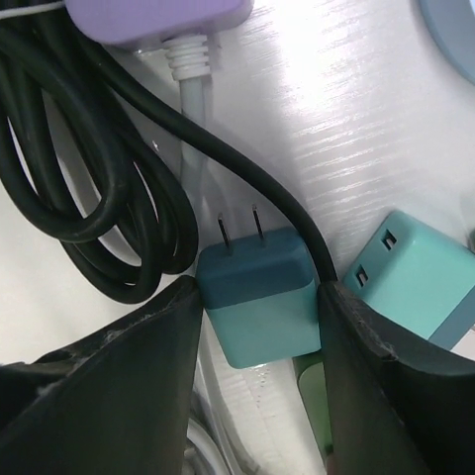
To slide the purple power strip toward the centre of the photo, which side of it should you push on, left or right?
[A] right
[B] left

[B] left

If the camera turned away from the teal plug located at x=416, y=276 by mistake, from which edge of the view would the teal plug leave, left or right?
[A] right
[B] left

[A] right

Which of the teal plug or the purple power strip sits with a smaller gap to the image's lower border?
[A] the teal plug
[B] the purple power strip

[A] the teal plug

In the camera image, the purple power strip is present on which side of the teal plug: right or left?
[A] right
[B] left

[B] left

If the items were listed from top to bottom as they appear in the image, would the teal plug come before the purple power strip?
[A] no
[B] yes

[A] no

